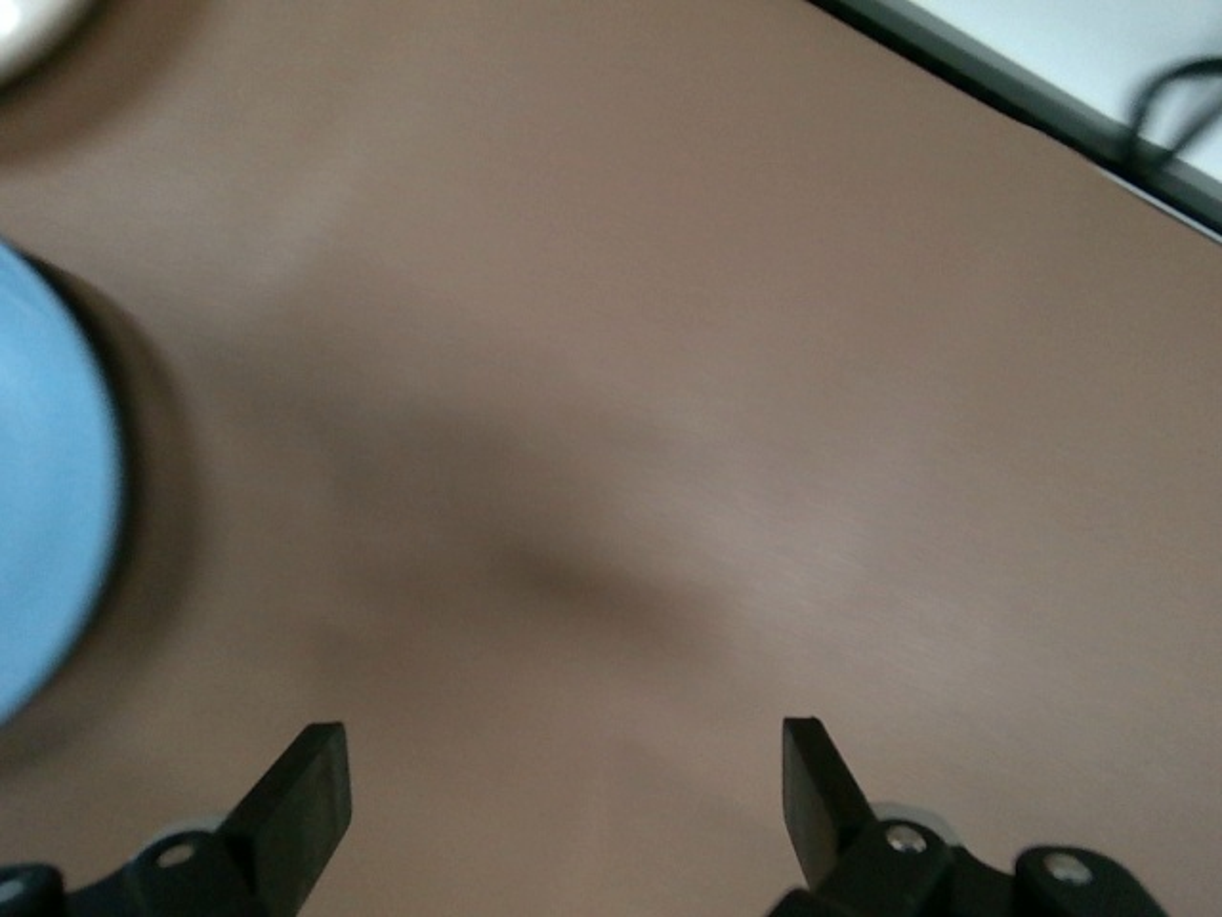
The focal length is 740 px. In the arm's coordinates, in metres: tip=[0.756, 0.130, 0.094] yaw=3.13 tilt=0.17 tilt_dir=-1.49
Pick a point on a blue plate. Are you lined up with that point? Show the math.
Blue plate: pixel (62, 449)
Spot straight below the gripper: (586, 646)
Offset right in the image ≈ -0.184 m
Offset up in the image ≈ 0.070 m
Image right, in the arm's axes = (cos(yaw), sin(yaw)) = (cos(3.13), sin(3.13)) = (-1.000, 0.012)
Image up, in the arm's axes = (-sin(yaw), cos(yaw)) = (-0.012, -1.000)
Move = offset right × image right + offset up × image up = -0.184 × (-1.000, 0.012) + 0.070 × (-0.012, -1.000) = (0.183, -0.072) m
Goal = tip + move = (0.756, 0.130) + (0.183, -0.072) = (0.939, 0.058) m
Distance to move = √(0.183² + (-0.072)²) = 0.197 m
Lined up (within 0.02 m)? 0.197 ≥ 0.02, so no
